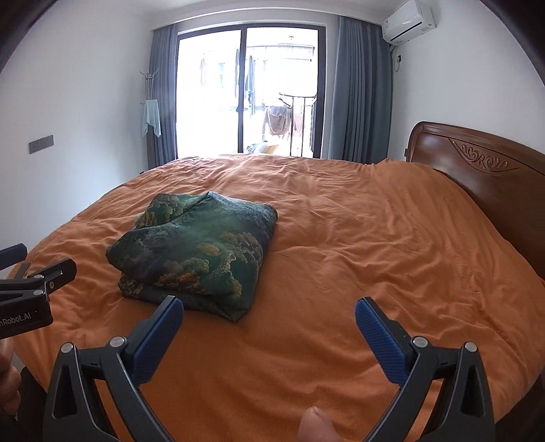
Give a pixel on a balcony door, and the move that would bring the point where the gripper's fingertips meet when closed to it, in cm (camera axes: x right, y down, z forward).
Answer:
(245, 92), offset (-26.7, -187.7, 208.6)

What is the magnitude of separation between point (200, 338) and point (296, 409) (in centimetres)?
17.8

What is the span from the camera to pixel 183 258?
31.1 centimetres

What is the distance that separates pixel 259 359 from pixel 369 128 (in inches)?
103.44

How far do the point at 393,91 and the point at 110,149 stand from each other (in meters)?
3.27

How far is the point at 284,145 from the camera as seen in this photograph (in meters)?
2.73

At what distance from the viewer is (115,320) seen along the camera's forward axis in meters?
0.29

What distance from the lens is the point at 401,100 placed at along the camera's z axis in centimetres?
163.4

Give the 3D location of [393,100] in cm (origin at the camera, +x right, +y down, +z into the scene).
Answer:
(155.3, -165.3, 179.0)

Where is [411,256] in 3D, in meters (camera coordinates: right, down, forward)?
(0.384, 0.056, 0.451)

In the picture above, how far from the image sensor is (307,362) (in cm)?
25.5

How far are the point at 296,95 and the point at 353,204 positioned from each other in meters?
2.35

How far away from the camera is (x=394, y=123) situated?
6.229 feet

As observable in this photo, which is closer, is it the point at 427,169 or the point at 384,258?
the point at 384,258

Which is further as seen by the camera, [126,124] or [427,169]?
[126,124]

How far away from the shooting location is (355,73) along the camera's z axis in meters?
1.71

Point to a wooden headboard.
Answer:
(477, 167)

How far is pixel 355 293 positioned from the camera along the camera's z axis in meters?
0.37

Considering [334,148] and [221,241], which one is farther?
[334,148]
